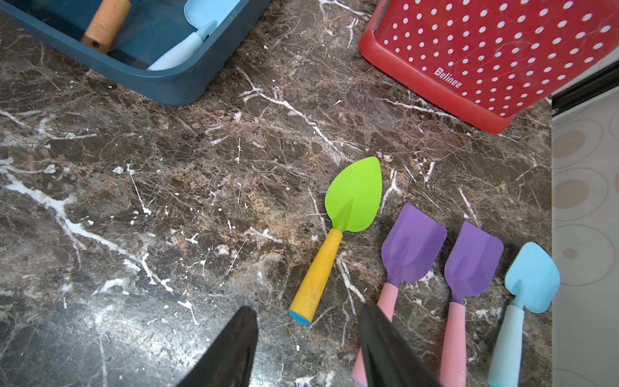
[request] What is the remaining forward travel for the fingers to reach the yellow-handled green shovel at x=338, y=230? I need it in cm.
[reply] About 15.9 cm, forward only.
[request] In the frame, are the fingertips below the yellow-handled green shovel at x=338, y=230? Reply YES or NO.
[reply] YES.
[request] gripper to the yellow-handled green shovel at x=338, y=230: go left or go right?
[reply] Pretty sure it's right.
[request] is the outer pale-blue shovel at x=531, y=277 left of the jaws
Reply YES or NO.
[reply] NO
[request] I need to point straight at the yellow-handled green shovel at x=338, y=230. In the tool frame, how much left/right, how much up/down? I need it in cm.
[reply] Move the gripper 3.6 cm to the right and 7.2 cm down.
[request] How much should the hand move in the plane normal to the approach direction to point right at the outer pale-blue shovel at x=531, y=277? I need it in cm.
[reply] The alignment correction needed for the outer pale-blue shovel at x=531, y=277 in the gripper's own frame is 31.3 cm to the right and 15.0 cm down.
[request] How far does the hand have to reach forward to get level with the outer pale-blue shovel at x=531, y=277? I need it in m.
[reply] I'd say 0.163 m.
